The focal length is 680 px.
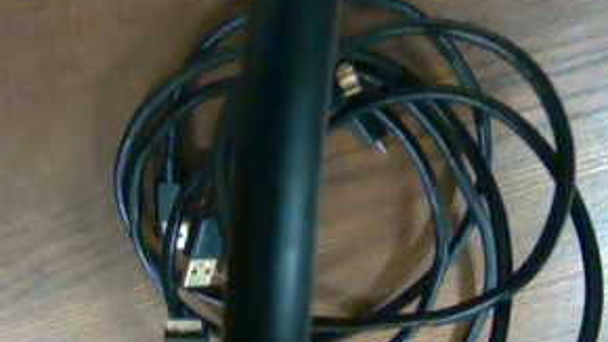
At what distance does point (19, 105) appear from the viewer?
0.879 ft

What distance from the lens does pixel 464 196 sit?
0.28m

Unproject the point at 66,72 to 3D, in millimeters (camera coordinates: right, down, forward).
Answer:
(-94, -39, 266)

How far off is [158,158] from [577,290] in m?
0.19

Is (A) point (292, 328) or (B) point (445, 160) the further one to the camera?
(B) point (445, 160)

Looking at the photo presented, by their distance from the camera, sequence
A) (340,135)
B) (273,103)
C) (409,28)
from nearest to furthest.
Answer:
(273,103) → (409,28) → (340,135)

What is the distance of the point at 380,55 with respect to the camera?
26.5 centimetres

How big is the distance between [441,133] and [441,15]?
0.148 feet

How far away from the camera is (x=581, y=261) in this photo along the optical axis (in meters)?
0.30

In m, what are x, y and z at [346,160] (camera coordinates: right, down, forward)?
(0.017, -0.004, 0.281)

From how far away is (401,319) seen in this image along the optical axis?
27.2cm

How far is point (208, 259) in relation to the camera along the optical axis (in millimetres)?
261

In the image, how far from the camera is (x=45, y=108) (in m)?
0.27

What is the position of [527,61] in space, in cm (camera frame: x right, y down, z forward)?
(8.4, -4.1, 26.3)

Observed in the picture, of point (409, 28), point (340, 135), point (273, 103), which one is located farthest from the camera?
point (340, 135)

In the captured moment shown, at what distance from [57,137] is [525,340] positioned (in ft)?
0.72

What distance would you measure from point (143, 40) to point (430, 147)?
12.2 centimetres

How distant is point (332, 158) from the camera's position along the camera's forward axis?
280 mm

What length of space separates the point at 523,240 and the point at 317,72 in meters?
0.26

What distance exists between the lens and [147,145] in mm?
263

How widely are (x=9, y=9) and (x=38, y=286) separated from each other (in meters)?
0.12

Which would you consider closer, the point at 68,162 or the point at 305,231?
the point at 305,231

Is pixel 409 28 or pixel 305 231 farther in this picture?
pixel 409 28
